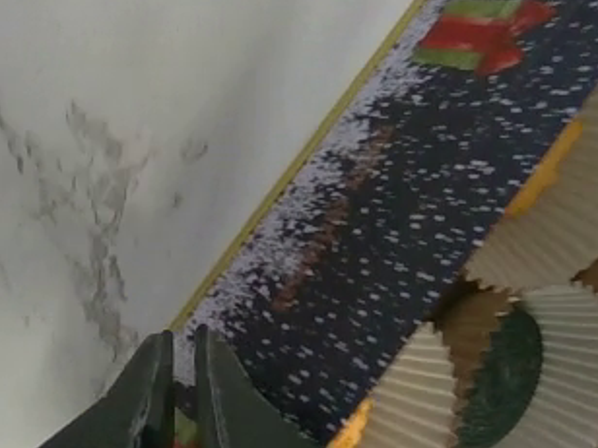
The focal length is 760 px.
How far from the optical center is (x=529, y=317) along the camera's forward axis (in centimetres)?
20.7

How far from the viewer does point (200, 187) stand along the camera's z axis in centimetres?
16.8

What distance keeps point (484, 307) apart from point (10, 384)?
11.2cm

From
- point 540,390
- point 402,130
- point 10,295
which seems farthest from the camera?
point 540,390

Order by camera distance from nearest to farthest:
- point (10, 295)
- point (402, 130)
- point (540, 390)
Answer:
point (10, 295)
point (402, 130)
point (540, 390)

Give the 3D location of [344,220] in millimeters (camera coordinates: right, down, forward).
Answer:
(9, -1, 166)

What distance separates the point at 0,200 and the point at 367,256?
7.4 centimetres

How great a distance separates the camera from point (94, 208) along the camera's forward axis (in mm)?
153

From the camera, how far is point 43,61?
0.139 meters

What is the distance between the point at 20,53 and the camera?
0.445 ft

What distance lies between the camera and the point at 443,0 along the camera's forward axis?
184 mm

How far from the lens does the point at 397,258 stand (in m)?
0.155

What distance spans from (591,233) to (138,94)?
11.9cm

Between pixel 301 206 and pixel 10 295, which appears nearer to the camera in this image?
pixel 10 295

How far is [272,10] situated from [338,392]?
0.081m

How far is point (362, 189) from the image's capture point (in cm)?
16.8

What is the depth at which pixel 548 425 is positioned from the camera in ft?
0.714

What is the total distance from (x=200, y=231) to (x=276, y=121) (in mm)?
30

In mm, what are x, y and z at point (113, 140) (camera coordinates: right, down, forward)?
(-38, -17, 152)

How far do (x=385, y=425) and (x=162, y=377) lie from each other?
0.259 ft

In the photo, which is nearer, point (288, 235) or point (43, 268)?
point (43, 268)

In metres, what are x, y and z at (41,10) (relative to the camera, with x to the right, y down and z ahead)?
(-0.047, -0.039, 0.136)

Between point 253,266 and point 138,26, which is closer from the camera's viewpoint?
point 138,26
